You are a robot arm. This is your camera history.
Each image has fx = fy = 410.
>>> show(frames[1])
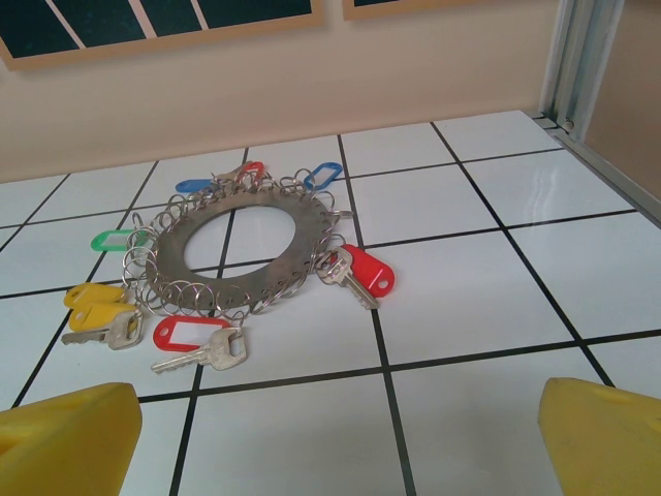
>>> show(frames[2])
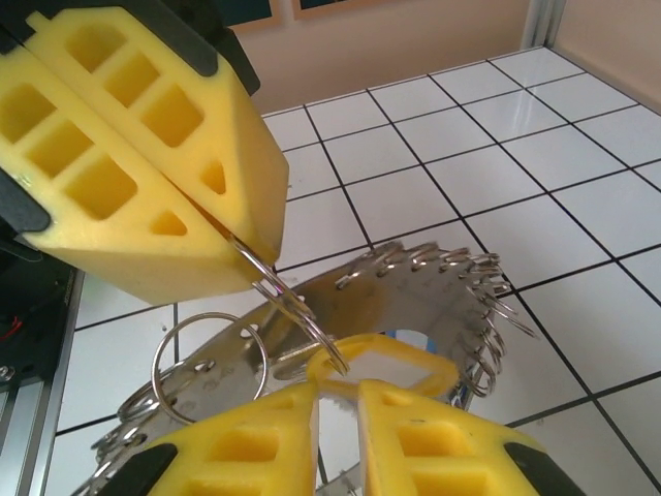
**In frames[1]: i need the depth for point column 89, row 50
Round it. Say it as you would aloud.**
forty-one centimetres

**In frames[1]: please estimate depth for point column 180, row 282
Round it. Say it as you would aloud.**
twenty-eight centimetres

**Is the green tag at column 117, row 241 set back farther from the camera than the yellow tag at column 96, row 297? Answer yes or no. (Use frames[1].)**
yes

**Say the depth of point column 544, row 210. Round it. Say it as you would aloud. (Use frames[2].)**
forty-two centimetres

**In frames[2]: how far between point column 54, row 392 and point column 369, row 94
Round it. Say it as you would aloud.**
fifty-four centimetres

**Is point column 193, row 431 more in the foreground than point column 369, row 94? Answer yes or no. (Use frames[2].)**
yes

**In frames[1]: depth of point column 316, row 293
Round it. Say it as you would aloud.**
twenty-six centimetres

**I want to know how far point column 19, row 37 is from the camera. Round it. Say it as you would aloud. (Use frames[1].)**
forty centimetres

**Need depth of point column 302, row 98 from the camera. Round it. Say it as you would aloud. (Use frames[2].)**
sixty-five centimetres

